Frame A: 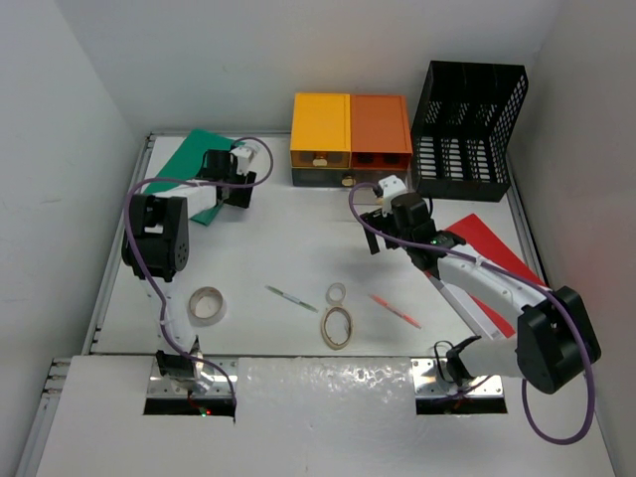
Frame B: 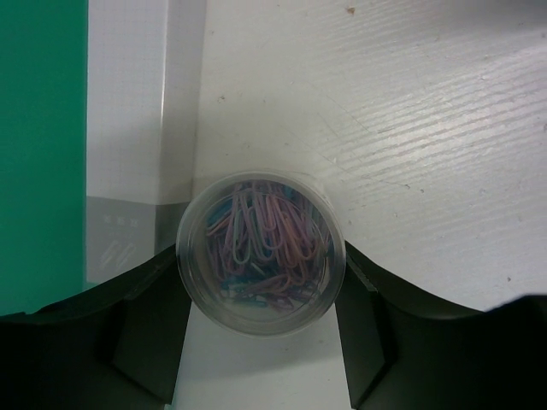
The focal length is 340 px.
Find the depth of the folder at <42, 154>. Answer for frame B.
about 152 millimetres
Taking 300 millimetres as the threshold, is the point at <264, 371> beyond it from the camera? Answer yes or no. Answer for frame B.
no
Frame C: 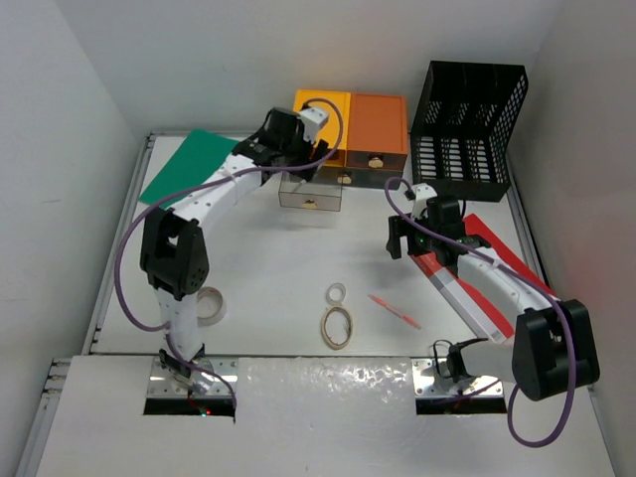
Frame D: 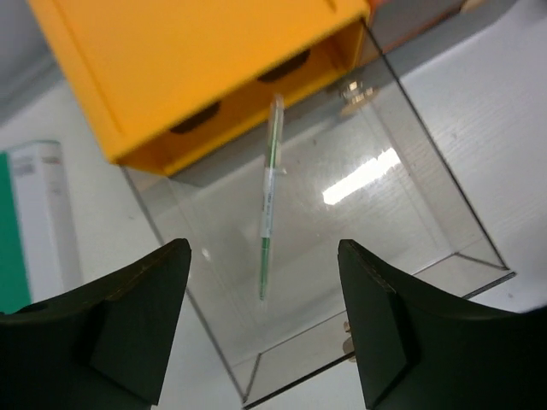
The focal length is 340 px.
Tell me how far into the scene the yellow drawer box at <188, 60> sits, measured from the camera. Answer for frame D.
about 178 millimetres
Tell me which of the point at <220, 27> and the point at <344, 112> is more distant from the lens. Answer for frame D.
the point at <344, 112>
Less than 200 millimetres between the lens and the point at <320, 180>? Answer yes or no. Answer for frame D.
no
